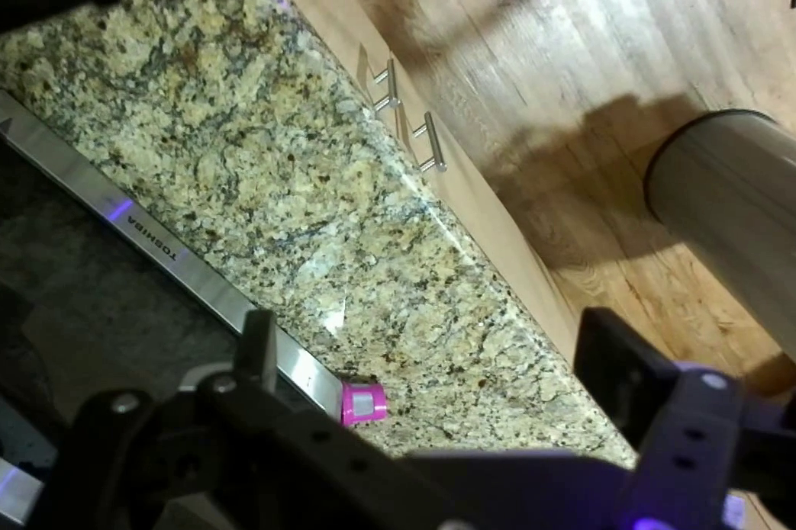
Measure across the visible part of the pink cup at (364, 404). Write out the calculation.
True size ~ 3.9 cm
Edge pixels: (364, 384), (364, 422)
Size in pixels = 422 - 384 = 38 px
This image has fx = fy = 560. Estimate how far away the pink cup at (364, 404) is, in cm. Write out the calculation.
Distance = focal length * true size / size in pixels = 560 * 3.9 / 38 = 57.5 cm
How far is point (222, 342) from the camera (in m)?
0.463
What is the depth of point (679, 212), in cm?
124.4
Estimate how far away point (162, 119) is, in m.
0.452
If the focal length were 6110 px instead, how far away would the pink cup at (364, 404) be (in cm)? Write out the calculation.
Distance = focal length * true size / size in pixels = 6110 * 3.9 / 38 = 627.1 cm
